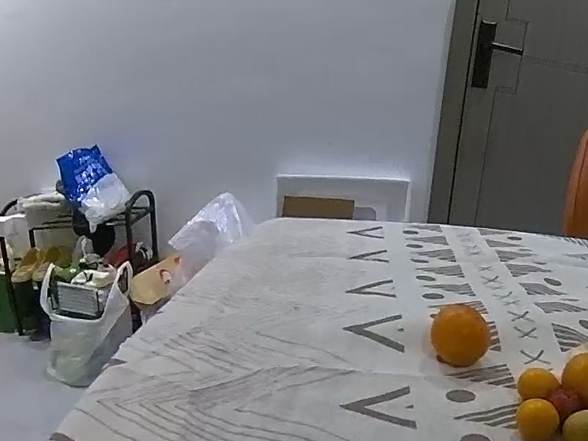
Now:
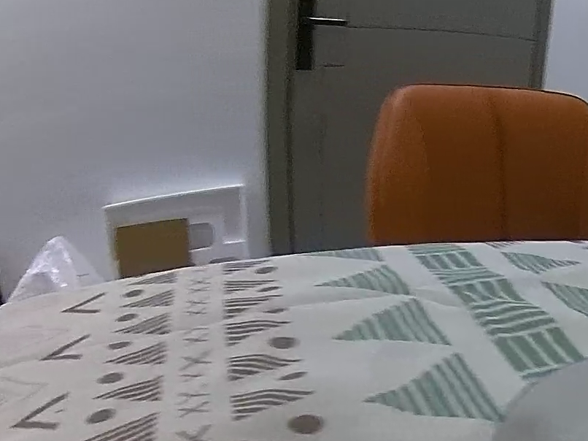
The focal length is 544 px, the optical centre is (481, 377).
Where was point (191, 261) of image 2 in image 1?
hidden
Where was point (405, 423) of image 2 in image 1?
out of view
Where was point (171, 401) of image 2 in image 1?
[488, 297]
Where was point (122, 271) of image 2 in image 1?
hidden
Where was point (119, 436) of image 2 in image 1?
hidden
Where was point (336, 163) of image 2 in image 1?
[497, 176]
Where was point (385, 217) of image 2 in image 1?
[581, 223]
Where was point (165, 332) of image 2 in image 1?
[454, 260]
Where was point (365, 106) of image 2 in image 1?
[529, 131]
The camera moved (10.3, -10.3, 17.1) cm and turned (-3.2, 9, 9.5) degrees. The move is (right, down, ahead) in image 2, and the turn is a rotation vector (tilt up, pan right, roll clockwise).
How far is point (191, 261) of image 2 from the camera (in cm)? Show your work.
Match in image 1: hidden, so can't triangulate
Depth by eye ≈ 146.8 cm
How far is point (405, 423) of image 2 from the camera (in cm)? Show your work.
Match in image 1: out of view, so can't triangulate
Depth by eye ≈ 29.2 cm
